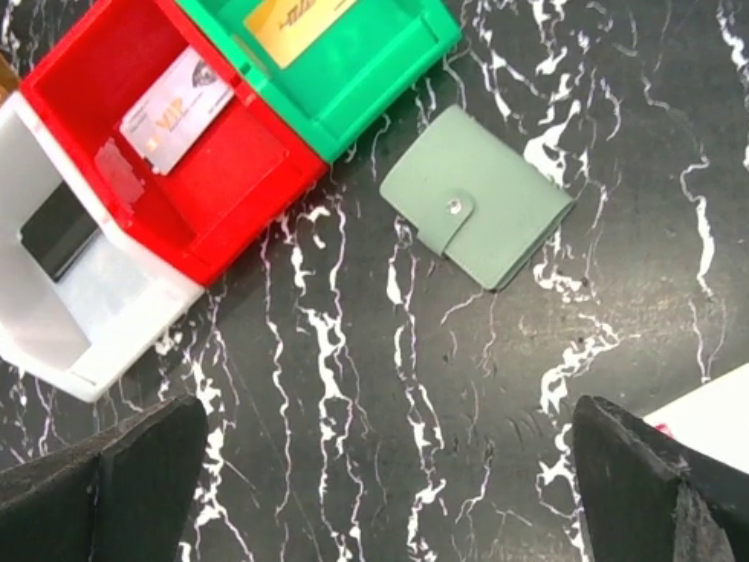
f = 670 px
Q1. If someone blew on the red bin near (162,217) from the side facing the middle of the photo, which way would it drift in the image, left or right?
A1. Left.

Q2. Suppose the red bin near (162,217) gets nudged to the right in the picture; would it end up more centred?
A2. Yes.

